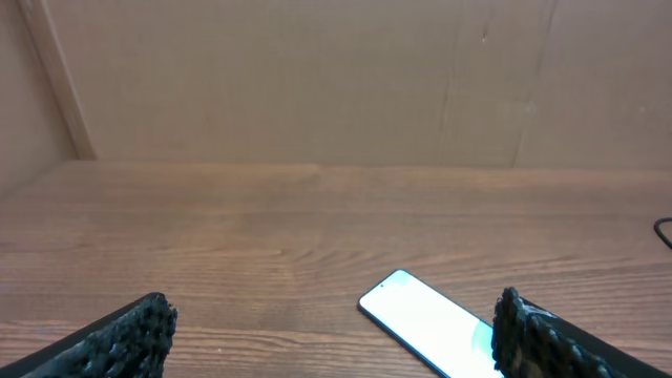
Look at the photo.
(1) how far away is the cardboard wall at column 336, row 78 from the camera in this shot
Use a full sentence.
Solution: The camera is separated from the cardboard wall at column 336, row 78 by 57.9 cm.
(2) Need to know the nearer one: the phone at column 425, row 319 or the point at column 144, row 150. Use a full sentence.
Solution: Of the phone at column 425, row 319 and the point at column 144, row 150, the lower depth value goes to the phone at column 425, row 319.
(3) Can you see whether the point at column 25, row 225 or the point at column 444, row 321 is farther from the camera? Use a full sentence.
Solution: As for the point at column 25, row 225 and the point at column 444, row 321, the farther away is the point at column 25, row 225.
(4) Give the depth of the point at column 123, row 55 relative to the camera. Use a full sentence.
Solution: The distance between the lens and the point at column 123, row 55 is 57.5 cm.
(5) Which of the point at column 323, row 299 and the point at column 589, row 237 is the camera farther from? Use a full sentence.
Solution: Of the point at column 323, row 299 and the point at column 589, row 237, the one sitting further away is the point at column 589, row 237.
